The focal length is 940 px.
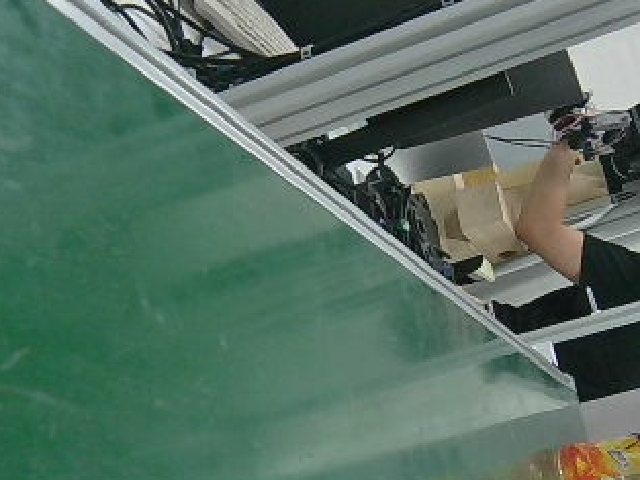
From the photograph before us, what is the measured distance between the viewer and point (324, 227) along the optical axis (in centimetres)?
55.3

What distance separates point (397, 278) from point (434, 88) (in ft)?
0.534

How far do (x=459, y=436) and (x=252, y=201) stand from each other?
332 millimetres

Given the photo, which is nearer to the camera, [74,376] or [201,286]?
[74,376]

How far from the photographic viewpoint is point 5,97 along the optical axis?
308 mm

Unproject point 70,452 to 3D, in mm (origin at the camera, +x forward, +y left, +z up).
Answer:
(278, 72, -62)

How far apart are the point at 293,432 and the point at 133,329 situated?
122mm

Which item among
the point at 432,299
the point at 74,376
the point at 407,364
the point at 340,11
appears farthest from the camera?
the point at 340,11

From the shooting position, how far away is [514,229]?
2084mm

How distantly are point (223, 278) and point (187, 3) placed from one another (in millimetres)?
825

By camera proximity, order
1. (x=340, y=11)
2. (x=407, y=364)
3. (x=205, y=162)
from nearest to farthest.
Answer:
(x=205, y=162) < (x=407, y=364) < (x=340, y=11)

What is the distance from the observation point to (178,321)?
14.33 inches

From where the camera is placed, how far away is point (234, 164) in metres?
0.458

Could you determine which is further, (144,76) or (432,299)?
(432,299)

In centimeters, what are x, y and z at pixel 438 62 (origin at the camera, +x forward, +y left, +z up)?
(73.1, -9.1, 13.5)

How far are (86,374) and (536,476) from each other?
78.0 cm

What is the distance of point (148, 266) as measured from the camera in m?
0.356

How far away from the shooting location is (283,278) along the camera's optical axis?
1.556ft

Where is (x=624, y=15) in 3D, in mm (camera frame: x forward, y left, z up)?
(686, -222, 164)

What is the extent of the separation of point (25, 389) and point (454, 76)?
0.530 metres

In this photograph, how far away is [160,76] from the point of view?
0.415 metres

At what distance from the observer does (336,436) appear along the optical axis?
476 millimetres

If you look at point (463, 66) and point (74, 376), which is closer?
point (74, 376)
